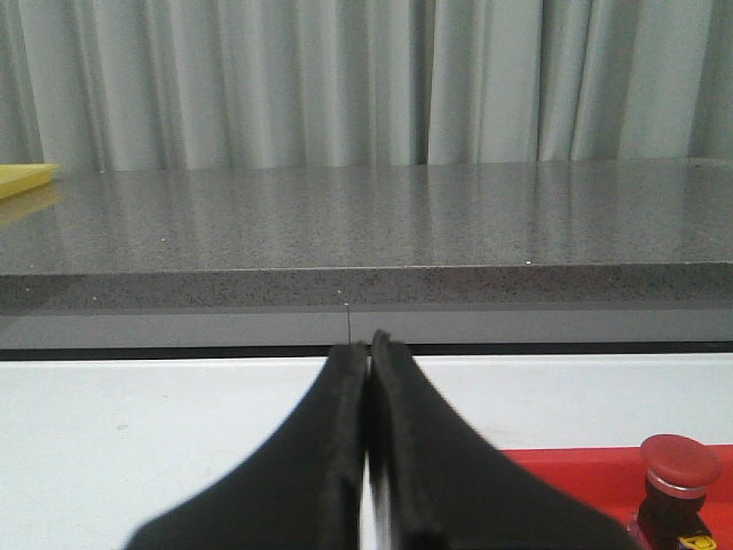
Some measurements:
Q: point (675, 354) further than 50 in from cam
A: Nope
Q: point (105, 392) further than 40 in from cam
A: Nope
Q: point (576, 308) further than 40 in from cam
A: Nope
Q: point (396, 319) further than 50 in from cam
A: Nope
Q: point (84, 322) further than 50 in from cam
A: Nope
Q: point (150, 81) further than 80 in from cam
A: Nope
